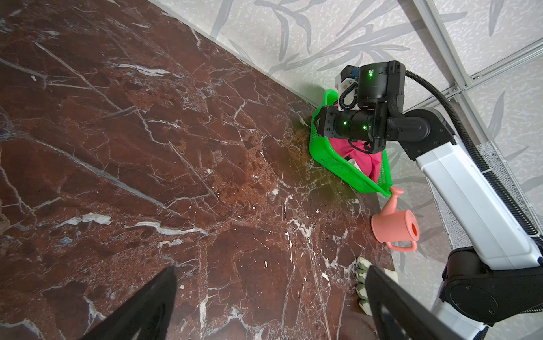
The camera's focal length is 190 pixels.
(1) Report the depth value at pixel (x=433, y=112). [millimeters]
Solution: 275 millimeters
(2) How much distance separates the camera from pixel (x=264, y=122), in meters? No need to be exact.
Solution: 0.54 meters
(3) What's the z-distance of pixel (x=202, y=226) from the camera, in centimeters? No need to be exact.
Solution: 35 centimeters
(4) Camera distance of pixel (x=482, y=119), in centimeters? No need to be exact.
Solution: 66 centimeters
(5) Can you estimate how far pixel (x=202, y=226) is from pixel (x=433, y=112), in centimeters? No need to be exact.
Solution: 41 centimeters
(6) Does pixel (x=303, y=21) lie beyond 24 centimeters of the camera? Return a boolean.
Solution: True
